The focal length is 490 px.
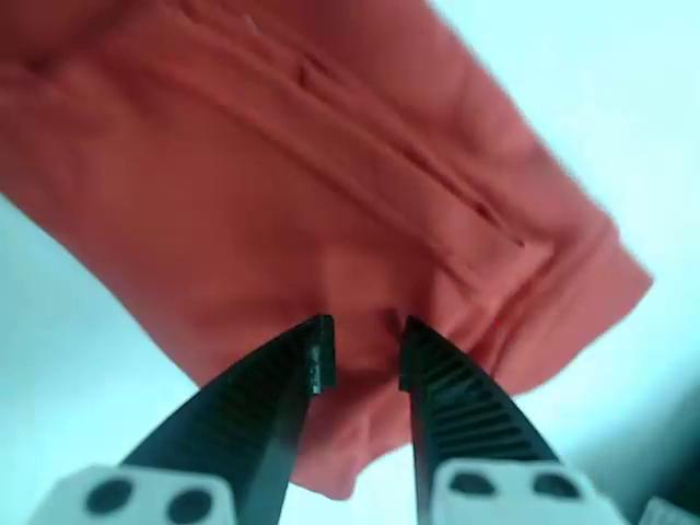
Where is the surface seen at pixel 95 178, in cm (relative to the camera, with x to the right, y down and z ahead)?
(-6.9, -2.2, 12.9)

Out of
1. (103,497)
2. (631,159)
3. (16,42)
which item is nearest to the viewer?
(103,497)

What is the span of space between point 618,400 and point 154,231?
15.5 centimetres

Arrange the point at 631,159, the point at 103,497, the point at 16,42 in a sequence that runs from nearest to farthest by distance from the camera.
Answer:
the point at 103,497 < the point at 16,42 < the point at 631,159

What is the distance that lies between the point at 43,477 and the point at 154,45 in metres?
0.14

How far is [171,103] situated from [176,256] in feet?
0.13

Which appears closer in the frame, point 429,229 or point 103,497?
point 103,497

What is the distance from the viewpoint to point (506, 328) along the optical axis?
137 mm

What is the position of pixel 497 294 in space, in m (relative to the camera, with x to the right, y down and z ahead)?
(0.037, 0.009, 0.136)

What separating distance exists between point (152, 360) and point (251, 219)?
0.06 meters

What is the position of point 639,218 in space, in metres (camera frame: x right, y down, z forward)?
(0.084, -0.013, 0.149)

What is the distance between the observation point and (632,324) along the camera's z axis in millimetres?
158

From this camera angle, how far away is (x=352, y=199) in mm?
133

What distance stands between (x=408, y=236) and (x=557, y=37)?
0.07 m

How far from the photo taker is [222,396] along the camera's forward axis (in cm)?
10.0

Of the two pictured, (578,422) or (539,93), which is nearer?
(539,93)

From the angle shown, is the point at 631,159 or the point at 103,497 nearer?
the point at 103,497

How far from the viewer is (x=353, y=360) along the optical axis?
0.462ft

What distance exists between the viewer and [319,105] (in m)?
0.13

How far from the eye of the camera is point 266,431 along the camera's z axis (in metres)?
0.09

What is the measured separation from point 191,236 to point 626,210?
4.98 inches

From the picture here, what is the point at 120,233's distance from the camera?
133mm

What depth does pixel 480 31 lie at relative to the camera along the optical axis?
132 millimetres
